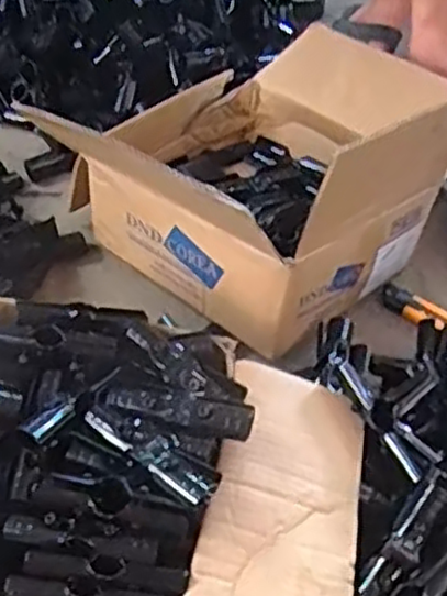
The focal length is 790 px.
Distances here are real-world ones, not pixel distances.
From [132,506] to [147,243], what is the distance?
385 mm

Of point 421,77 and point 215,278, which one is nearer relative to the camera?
point 215,278

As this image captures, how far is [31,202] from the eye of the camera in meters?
1.106

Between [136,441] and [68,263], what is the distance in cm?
40.9

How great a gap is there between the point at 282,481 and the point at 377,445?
0.112 meters

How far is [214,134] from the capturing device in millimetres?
1110

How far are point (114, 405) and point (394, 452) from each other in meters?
0.274

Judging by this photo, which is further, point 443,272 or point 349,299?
point 443,272

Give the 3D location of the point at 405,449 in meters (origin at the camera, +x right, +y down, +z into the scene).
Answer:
(0.174, 0.145, 0.764)

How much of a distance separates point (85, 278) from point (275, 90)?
0.375 meters

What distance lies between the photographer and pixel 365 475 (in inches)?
29.55

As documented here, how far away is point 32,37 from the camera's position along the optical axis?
115.0cm

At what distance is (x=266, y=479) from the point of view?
0.699 m

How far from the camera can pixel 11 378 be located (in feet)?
2.360

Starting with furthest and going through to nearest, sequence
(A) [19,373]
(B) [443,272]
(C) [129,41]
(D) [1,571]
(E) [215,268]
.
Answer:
(C) [129,41] > (B) [443,272] > (E) [215,268] > (A) [19,373] > (D) [1,571]

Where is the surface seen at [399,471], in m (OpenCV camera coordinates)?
(0.168, 0.166, 0.761)

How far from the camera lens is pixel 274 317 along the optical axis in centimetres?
85.8

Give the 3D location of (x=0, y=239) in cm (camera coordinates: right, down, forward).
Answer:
(-27.5, -7.2, 95.7)

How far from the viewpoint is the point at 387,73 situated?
3.650 feet

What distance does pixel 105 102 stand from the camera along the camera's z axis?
116.8 cm

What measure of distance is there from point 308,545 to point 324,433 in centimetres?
11.4

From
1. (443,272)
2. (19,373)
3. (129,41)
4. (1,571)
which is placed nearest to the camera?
(1,571)

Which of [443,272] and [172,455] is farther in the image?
[443,272]
